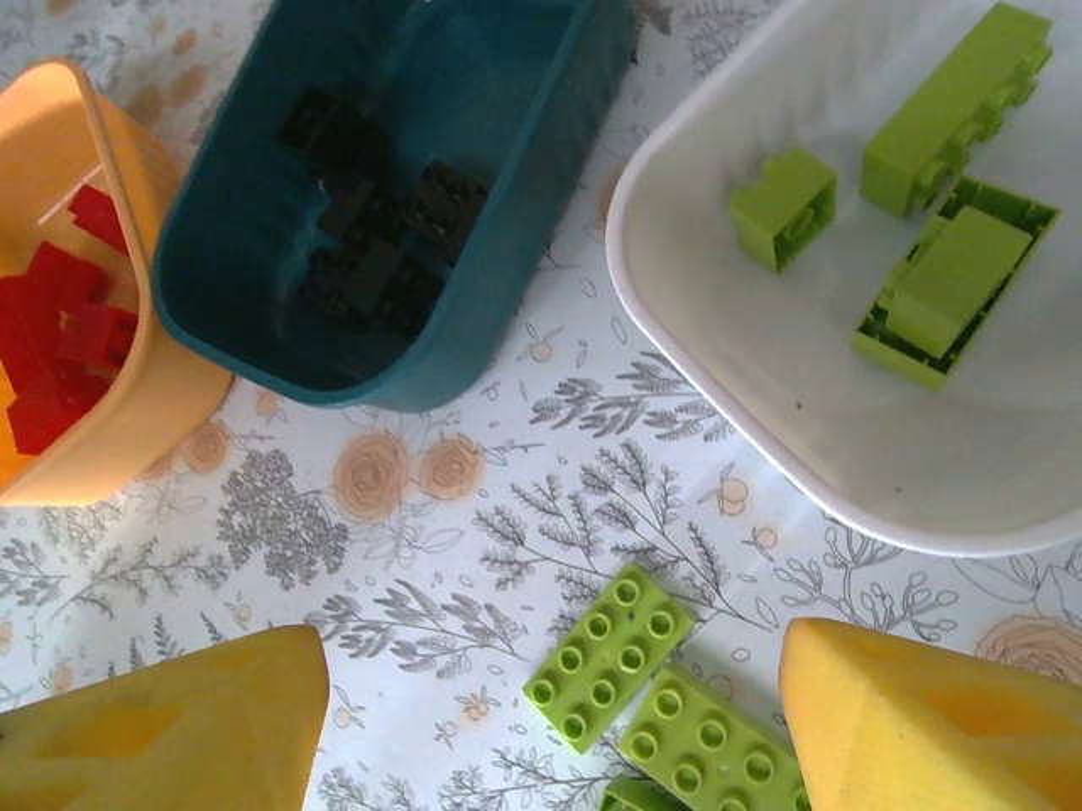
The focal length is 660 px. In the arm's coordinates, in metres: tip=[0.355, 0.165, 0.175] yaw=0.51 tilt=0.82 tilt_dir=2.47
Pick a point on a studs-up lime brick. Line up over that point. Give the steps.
Studs-up lime brick: pixel (633, 625)
Where the gripper would land: (719, 625)
Offset right in the picture ≈ -0.029 m
Offset up in the picture ≈ 0.000 m
Picture right, in the arm's axes = (cos(yaw), sin(yaw)) = (cos(0.51), sin(0.51)) = (0.873, 0.488)
Picture up, in the arm's axes = (-sin(yaw), cos(yaw)) = (-0.488, 0.873)
Move = offset right × picture right + offset up × picture up = -0.029 × (0.873, 0.488) + 0.000 × (-0.488, 0.873) = (-0.025, -0.014) m
Target = tip + move = (0.355, 0.165) + (-0.025, -0.014) = (0.330, 0.151) m
Distance to move = √((-0.025)² + (-0.014)²) = 0.029 m
Lined up to begin with (within 0.02 m)? 0.029 ≥ 0.02, so no
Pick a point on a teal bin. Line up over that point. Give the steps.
Teal bin: pixel (497, 88)
Where the gripper would land: (719, 625)
Offset right in the picture ≈ -0.081 m
Offset up in the picture ≈ 0.253 m
Picture right, in the arm's axes = (cos(yaw), sin(yaw)) = (cos(0.51), sin(0.51)) = (0.873, 0.488)
Picture up, in the arm's axes = (-sin(yaw), cos(yaw)) = (-0.488, 0.873)
Move = offset right × picture right + offset up × picture up = -0.081 × (0.873, 0.488) + 0.253 × (-0.488, 0.873) = (-0.194, 0.181) m
Target = tip + move = (0.355, 0.165) + (-0.194, 0.181) = (0.161, 0.346) m
Distance to move = √((-0.194)² + 0.181²) = 0.265 m
Lined up to begin with (within 0.02 m)? 0.265 ≥ 0.02, so no
